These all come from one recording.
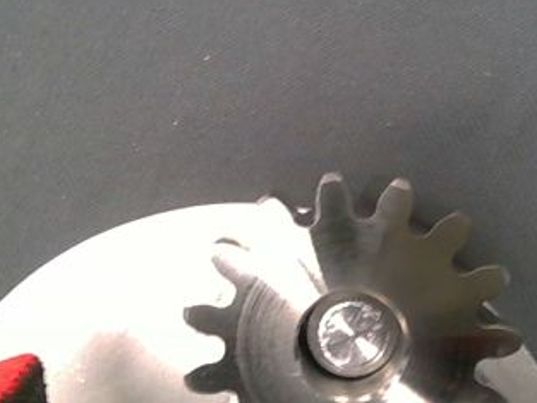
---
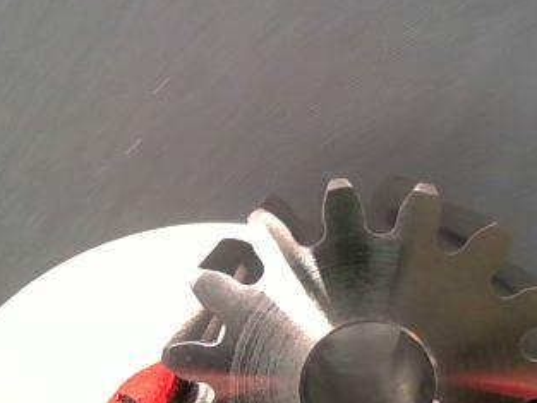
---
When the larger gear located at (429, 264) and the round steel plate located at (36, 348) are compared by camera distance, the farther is the round steel plate.
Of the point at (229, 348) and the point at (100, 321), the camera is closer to the point at (229, 348).
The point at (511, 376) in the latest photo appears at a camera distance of 3.0 inches.
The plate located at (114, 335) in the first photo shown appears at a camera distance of 4.8 inches.
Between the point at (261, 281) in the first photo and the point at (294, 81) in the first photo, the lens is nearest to the point at (261, 281) in the first photo.
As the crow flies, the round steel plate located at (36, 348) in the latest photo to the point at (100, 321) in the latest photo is 0.5 inches.
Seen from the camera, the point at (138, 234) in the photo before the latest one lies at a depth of 4.8 inches.
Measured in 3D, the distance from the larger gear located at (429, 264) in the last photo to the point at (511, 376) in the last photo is 0.7 inches.
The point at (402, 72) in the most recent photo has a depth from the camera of 5.8 inches.
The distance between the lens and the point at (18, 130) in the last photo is 5.7 inches.
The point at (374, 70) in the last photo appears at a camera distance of 5.8 inches.
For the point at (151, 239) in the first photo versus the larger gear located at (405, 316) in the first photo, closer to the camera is the larger gear located at (405, 316) in the first photo.
